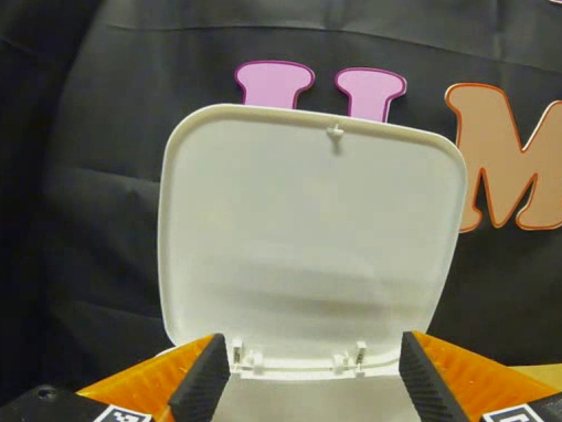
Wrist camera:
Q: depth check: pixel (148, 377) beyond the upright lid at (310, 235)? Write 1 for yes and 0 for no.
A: 0
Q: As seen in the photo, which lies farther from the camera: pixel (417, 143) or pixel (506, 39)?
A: Pixel (506, 39).
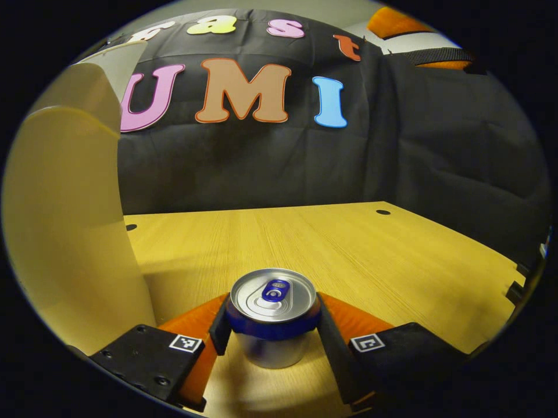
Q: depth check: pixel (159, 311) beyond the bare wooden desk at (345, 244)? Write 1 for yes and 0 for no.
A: 0
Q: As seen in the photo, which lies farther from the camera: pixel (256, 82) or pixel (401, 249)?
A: Pixel (256, 82).
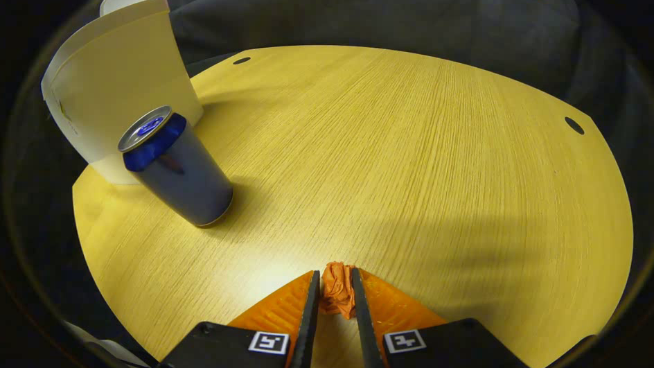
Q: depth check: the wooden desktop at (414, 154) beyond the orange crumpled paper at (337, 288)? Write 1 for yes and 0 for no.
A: 1
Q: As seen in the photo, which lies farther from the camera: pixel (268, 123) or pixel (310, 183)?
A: Pixel (268, 123).
